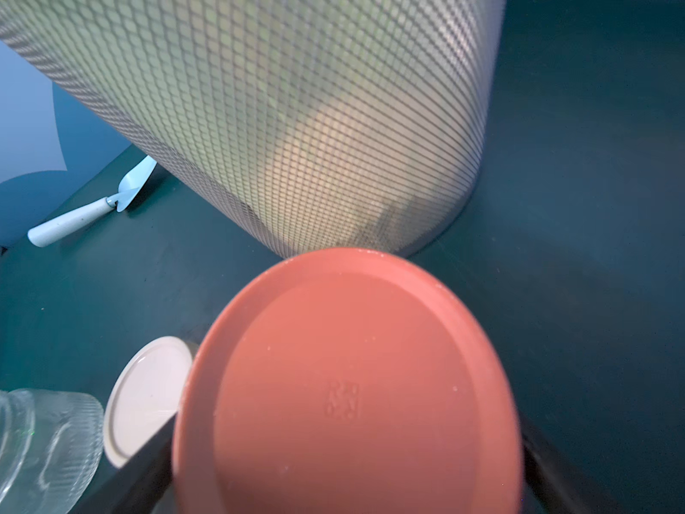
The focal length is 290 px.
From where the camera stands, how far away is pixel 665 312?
14.9 centimetres

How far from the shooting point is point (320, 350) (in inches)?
2.69

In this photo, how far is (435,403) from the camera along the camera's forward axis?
0.062 meters

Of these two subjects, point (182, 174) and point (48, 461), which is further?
point (48, 461)

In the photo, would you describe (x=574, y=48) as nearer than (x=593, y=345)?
No

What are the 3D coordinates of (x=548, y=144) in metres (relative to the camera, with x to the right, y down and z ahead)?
(0.150, -0.077, 0.210)

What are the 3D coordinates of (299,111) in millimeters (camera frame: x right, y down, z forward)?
(-15, -48, 98)

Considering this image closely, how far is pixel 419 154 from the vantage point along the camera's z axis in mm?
136

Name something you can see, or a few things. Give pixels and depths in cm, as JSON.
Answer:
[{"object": "lid", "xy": [347, 386], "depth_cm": 6.5}]

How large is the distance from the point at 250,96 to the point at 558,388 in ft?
0.611

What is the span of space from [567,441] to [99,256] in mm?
465

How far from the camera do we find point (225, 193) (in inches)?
5.48

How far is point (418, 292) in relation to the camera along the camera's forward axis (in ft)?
0.236

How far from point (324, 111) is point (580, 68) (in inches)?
10.04

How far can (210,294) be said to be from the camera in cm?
25.9

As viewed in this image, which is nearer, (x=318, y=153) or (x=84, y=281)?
(x=318, y=153)

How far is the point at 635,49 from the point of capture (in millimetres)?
220

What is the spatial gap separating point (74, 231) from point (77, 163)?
0.546 ft
